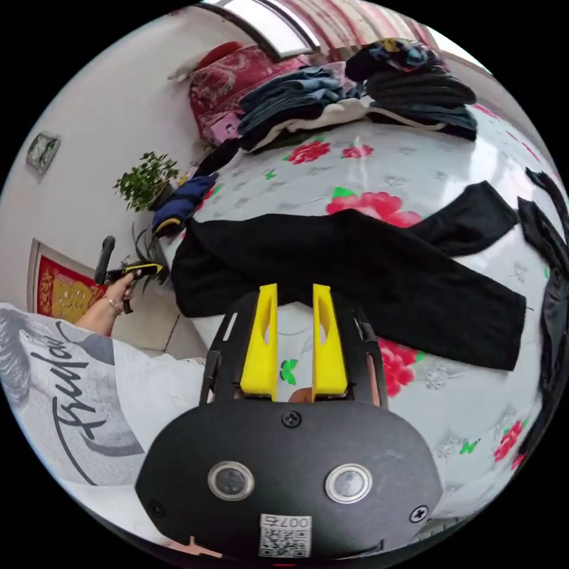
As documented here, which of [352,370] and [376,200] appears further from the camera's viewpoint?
[376,200]

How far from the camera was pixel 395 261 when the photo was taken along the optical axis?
0.650ft

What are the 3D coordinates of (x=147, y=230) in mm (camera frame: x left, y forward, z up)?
(1072, 1009, 461)

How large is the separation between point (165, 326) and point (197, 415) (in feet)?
7.85

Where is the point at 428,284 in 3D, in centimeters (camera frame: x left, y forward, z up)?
(-19.1, 17.0, 0.6)

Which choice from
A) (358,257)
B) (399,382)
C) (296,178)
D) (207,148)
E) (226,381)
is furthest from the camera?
(207,148)

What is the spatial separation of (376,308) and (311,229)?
0.16 meters

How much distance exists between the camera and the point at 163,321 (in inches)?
70.69

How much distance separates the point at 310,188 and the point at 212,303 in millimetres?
345

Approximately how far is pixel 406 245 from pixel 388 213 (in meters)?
0.09

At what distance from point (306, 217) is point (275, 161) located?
376 millimetres

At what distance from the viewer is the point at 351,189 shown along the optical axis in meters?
0.29

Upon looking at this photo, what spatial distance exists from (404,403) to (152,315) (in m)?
2.31

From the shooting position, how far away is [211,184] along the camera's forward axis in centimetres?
67.4

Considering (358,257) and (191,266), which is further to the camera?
(191,266)

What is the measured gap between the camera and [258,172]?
1.653ft

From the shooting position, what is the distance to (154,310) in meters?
1.65

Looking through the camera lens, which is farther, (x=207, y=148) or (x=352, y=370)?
(x=207, y=148)

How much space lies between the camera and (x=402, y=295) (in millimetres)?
185

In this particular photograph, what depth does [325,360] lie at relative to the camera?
0.223 ft

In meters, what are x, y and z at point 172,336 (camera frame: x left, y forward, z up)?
(1.501, 1.915, -0.655)

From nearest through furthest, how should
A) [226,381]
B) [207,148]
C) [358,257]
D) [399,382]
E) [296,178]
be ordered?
[226,381] → [399,382] → [358,257] → [296,178] → [207,148]

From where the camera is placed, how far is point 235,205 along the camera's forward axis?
479 mm
